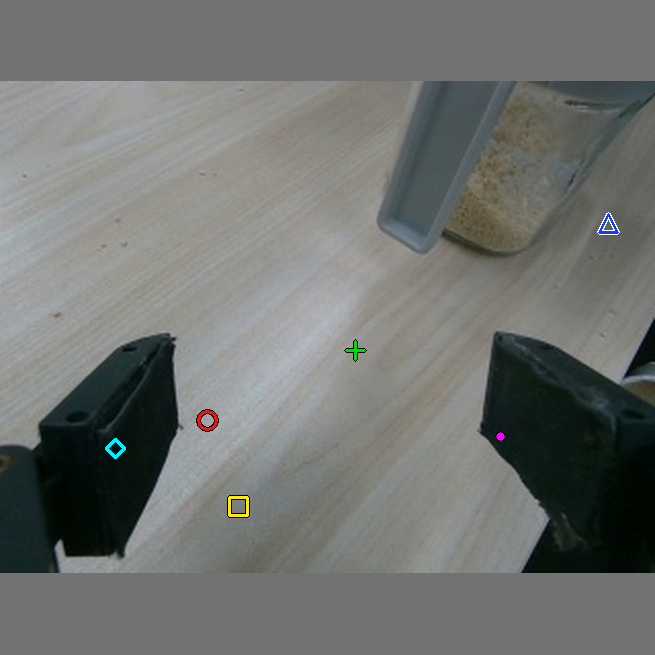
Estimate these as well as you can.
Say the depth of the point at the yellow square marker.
124 mm.
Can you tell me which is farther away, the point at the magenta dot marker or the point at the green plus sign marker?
The point at the green plus sign marker.
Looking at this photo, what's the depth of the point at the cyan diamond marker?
65 mm.
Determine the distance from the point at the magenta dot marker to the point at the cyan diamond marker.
72 mm.
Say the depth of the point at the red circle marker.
136 mm.
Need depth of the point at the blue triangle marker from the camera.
212 mm.
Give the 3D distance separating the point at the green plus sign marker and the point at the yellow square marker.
64 mm.
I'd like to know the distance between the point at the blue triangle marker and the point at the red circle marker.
198 mm.
